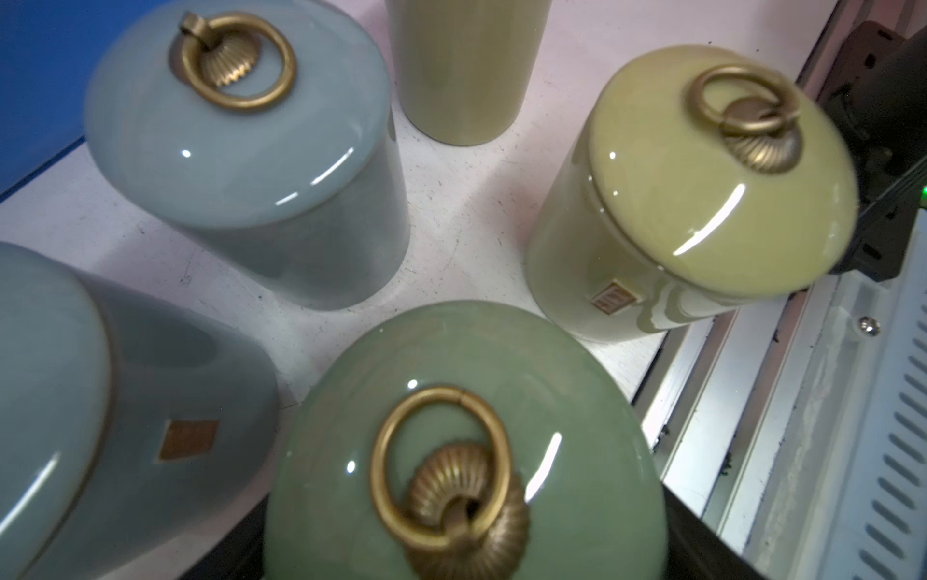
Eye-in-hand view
Before grasping the blue-grey canister at <140, 403>, what lateral and vertical alignment move is needed (m)?
left: 0.074, then up: 0.033
